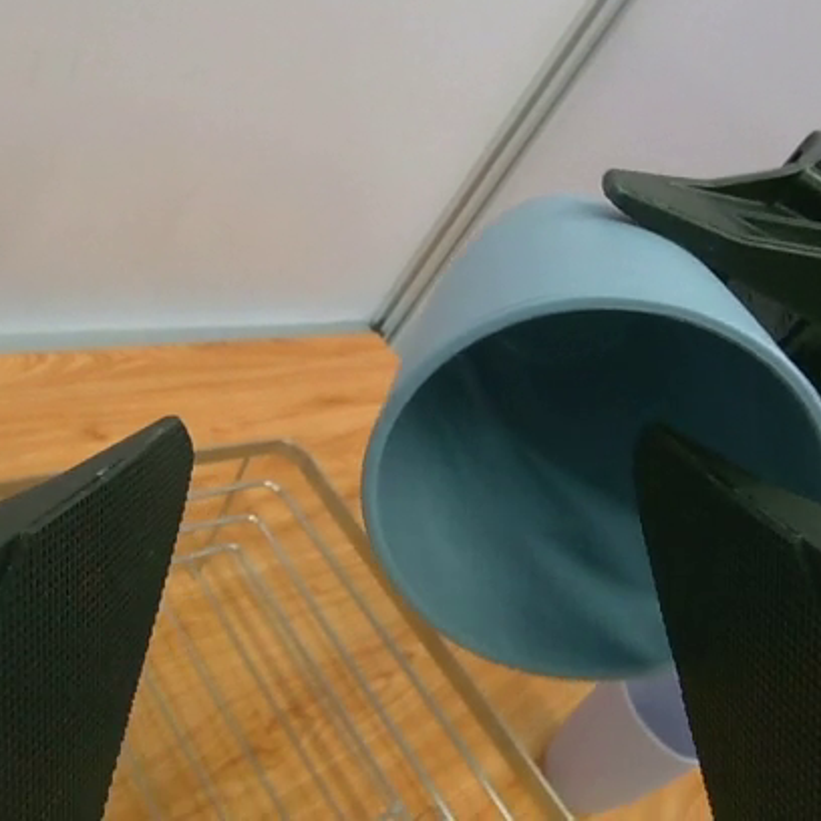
Measuring x from the photo's centre, increasing to the left, is the lavender cup near (634, 741)'s horizontal error positive or negative? -> negative
Cropping away the half of the image with the lavender cup near (634, 741), which half would be kept, right or left? -> left
Gust hitting the blue cup near (604, 439) on its centre-facing side: would it move right or left in the photo? -> right
Zoomed in at the bottom of this image and scrolling up, which of the blue cup near (604, 439) or the lavender cup near (634, 741) comes into view first? -> the lavender cup
